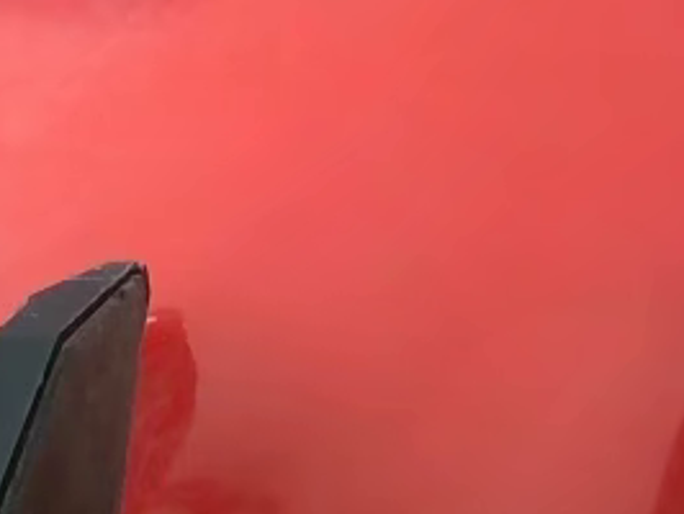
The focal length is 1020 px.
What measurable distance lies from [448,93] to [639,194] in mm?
32

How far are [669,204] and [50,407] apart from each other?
0.303ft

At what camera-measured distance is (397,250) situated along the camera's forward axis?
14.5cm

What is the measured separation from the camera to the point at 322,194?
14.9cm

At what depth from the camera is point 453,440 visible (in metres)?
0.14

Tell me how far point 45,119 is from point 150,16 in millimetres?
23

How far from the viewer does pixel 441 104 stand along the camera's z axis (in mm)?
152

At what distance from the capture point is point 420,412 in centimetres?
13.8

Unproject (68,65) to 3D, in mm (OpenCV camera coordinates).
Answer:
(-42, -30, 158)

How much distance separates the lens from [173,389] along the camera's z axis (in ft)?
0.47

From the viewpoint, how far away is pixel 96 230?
14.9 centimetres

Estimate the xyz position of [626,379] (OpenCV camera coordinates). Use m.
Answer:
(0.039, 0.016, 0.138)

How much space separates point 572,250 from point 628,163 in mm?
16

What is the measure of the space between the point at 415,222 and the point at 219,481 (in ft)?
0.15

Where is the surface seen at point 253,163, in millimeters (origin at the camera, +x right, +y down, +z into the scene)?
(-13, -14, 151)

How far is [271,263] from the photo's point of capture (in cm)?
14.6

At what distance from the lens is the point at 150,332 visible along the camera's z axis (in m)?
0.14

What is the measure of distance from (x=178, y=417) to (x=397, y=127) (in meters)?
0.05
